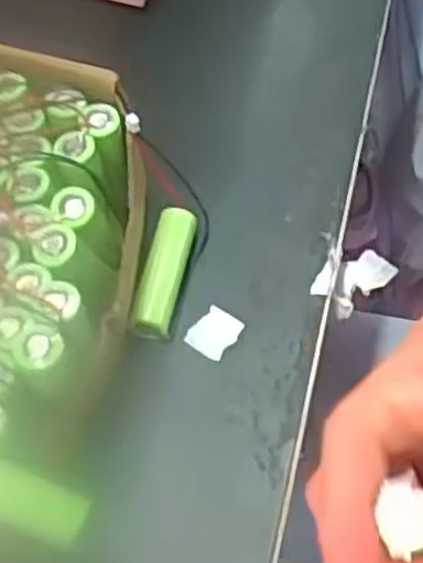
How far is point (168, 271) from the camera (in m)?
0.289
